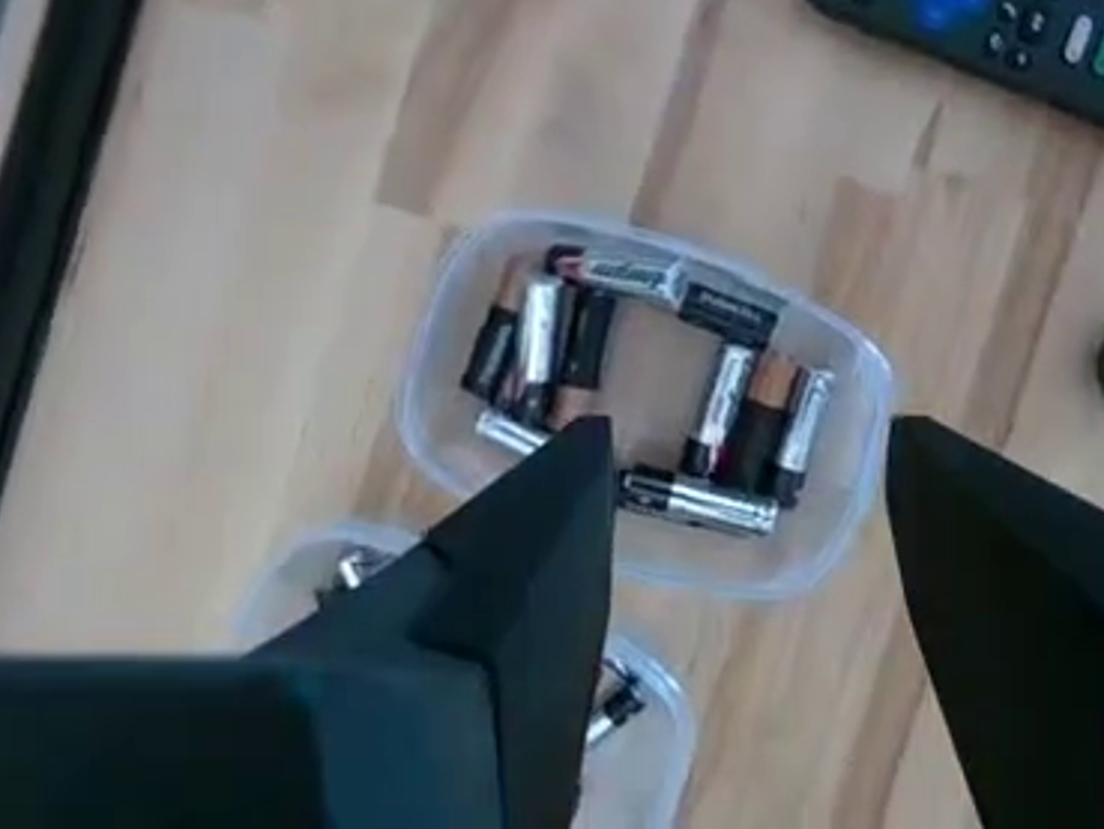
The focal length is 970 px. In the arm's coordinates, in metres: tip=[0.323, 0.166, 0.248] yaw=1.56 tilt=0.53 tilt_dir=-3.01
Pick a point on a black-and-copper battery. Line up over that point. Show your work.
Black-and-copper battery: at (728, 390)
Spot straight below the gripper: (755, 467)
Offset right in the picture ~ -0.008 m
Offset up in the picture ~ 0.027 m
Picture right, in the arm's axes = (cos(yaw), sin(yaw)) = (cos(1.56), sin(1.56)) = (0.011, 1.000)
Picture up, in the arm's axes = (-sin(yaw), cos(yaw)) = (-1.000, 0.011)
Move = offset right * picture right + offset up * picture up = -0.008 * (0.011, 1.000) + 0.027 * (-1.000, 0.011) = (-0.027, -0.008) m
Target = tip + move = (0.323, 0.166) + (-0.027, -0.008) = (0.296, 0.158) m
Length of the move = sqrt((-0.027)**2 + (-0.008)**2) = 0.028 m
Lined up before the move (within 0.02 m)? 0.028 >= 0.02, so no
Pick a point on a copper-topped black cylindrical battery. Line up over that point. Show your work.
Copper-topped black cylindrical battery: at (746, 471)
Spot straight below the gripper: (755, 467)
Offset right in the picture ~ -0.003 m
Offset up in the picture ~ -0.002 m
Picture right, in the arm's axes = (cos(yaw), sin(yaw)) = (cos(1.56), sin(1.56)) = (0.011, 1.000)
Picture up, in the arm's axes = (-sin(yaw), cos(yaw)) = (-1.000, 0.011)
Move = offset right * picture right + offset up * picture up = -0.003 * (0.011, 1.000) + (-0.002) * (-1.000, 0.011) = (0.002, -0.003) m
Target = tip + move = (0.323, 0.166) + (0.002, -0.003) = (0.325, 0.163) m
Length of the move = sqrt(0.002**2 + (-0.003)**2) = 0.004 m
Lined up before the move (within 0.02 m)? 0.004 < 0.02, so yes
